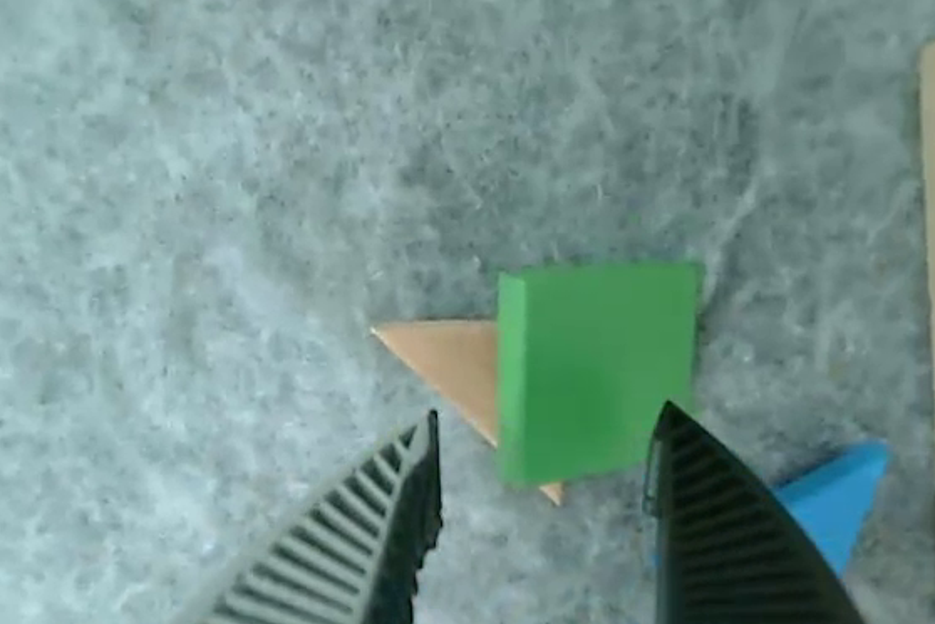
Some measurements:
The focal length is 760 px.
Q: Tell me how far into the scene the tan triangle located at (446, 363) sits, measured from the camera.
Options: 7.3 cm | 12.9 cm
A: 12.9 cm
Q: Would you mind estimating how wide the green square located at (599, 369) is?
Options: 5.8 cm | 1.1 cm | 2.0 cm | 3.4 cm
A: 3.4 cm
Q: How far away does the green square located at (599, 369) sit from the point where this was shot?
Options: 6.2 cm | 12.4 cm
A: 12.4 cm
